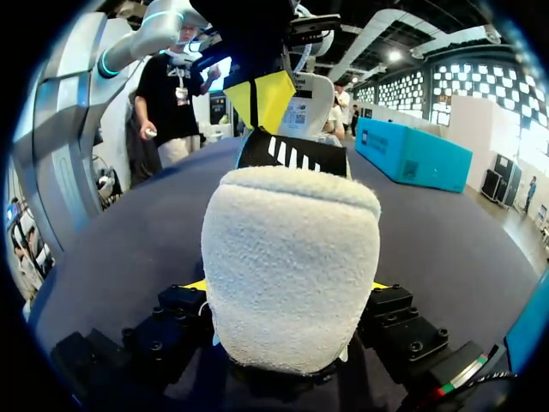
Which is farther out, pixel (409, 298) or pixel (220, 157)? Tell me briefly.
Pixel (220, 157) sits farther back.
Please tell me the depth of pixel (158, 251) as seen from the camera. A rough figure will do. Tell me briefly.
7 in or so.
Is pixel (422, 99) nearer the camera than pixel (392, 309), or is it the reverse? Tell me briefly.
It's pixel (392, 309).
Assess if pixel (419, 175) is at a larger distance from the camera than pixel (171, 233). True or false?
true
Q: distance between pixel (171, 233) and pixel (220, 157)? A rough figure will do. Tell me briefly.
15 in or so.
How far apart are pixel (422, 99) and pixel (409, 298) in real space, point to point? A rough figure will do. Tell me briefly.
Roughly 287 in.
